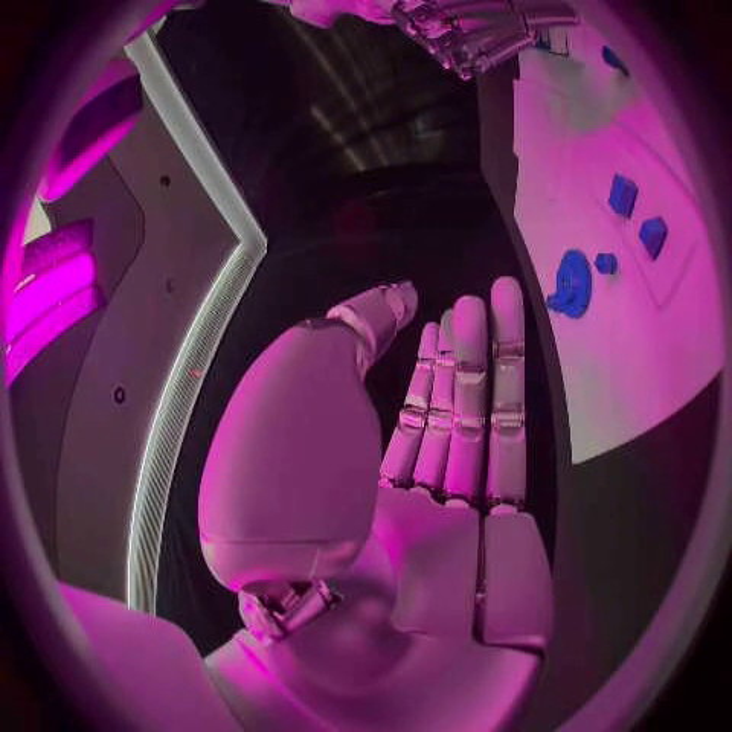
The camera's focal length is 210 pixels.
> I want to know how far pixel x=232, y=206 is from the camera. Answer in millimeters. No need to be exact.
1259 mm
> Quick one: depth of pixel x=211, y=319, in millimeters? No need to be exact.
1146 mm
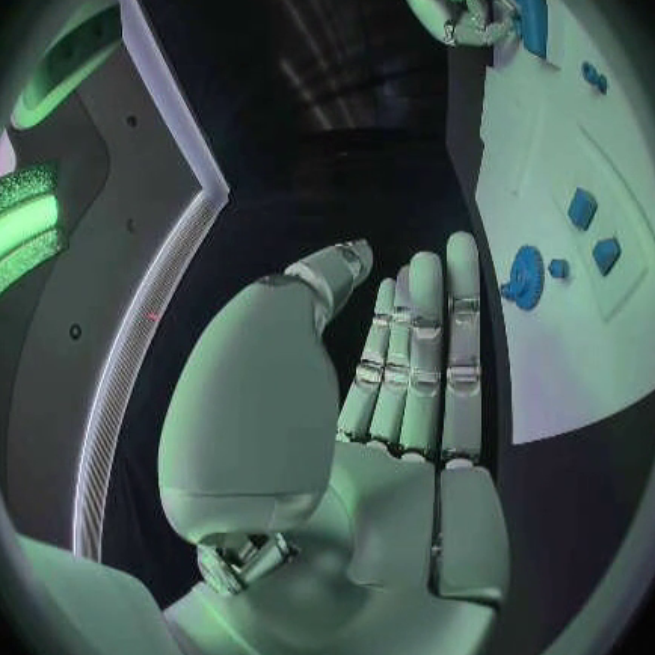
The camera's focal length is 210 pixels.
> I want to know how far pixel x=177, y=213 is from the camera. Answer in millimeters. No need to be exact.
1147 mm
> Quick one: depth of pixel x=177, y=187, in millimeters? No need to be exact.
1120 mm
